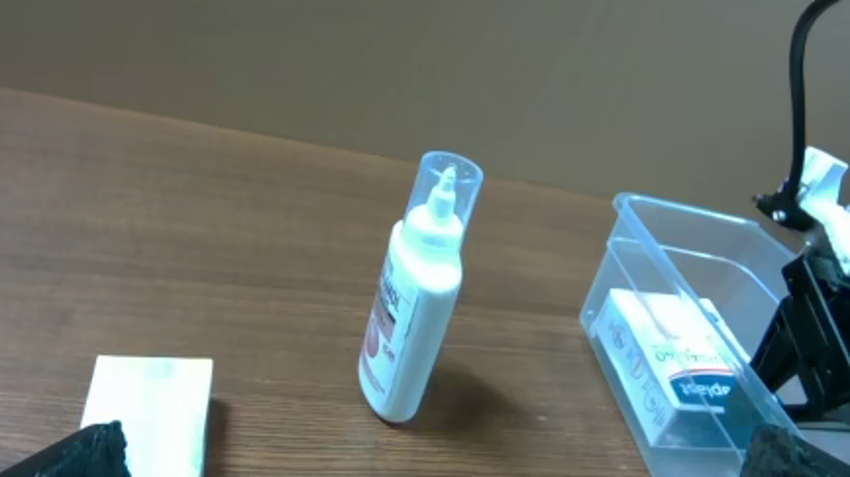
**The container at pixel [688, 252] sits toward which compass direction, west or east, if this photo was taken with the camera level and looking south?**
west

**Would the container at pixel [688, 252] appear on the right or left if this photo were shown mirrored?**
left

